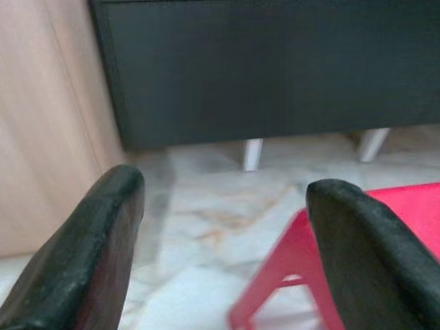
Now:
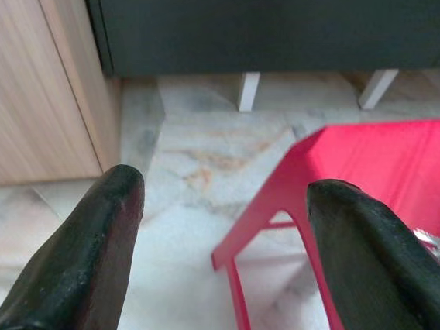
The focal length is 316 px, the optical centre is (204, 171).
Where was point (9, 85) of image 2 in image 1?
[42, 164]
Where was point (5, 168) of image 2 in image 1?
[29, 237]
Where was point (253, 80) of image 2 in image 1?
[257, 141]
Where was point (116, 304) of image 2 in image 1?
on the gripper
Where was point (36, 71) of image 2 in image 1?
[66, 151]
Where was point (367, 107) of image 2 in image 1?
[365, 160]
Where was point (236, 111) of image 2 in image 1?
[242, 171]
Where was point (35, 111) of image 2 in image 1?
[62, 185]
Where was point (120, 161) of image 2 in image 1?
hidden
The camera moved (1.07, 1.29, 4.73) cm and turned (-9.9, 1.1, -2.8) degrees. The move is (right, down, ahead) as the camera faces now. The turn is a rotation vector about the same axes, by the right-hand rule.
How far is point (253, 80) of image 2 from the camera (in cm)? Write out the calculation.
Match in image 1: (257, 141)
Lens distortion: small
With the camera's turn undone = (257, 141) rotated by (9.9, -1.1, 2.8) degrees = (255, 87)
Shift in y = 87 - 80 = 7 px, too small to triangulate
Depth by eye ~ 85.6 cm
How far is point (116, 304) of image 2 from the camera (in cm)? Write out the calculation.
Match in image 1: it moves with the camera, so can't triangulate
Depth by eye ~ 7.3 cm
